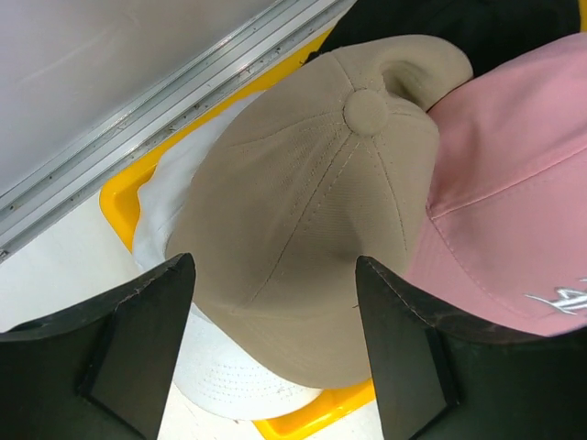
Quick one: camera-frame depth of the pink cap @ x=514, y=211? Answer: About 180 mm.
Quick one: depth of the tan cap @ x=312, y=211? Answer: About 166 mm.
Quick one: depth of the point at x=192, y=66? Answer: About 333 mm.
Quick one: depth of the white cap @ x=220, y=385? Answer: About 270 mm.
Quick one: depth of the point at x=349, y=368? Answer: About 272 mm.
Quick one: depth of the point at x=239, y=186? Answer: About 174 mm.
